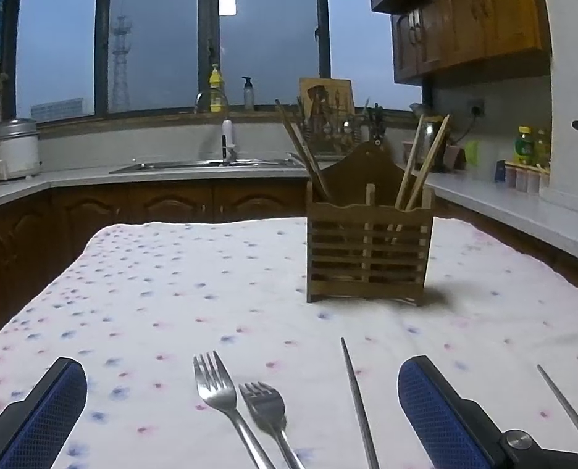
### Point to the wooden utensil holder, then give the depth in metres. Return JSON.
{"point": [370, 252], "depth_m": 0.46}

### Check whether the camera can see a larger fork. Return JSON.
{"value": true}

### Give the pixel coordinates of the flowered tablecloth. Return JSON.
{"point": [144, 298]}

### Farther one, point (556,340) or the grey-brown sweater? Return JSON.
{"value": null}

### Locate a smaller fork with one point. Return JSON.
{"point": [296, 464]}

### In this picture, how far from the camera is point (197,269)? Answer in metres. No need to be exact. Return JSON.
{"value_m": 0.56}

